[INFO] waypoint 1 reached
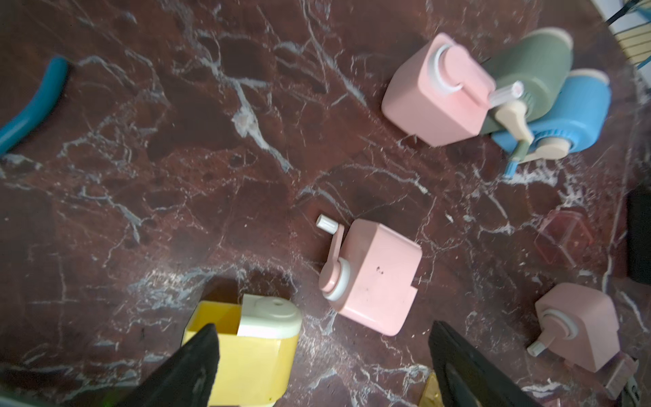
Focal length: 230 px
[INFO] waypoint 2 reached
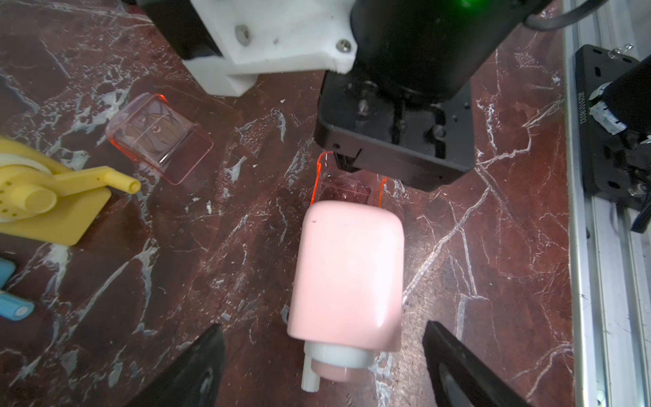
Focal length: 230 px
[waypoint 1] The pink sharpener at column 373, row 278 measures 3 inches across.
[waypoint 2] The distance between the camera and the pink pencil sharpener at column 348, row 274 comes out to 4 inches.
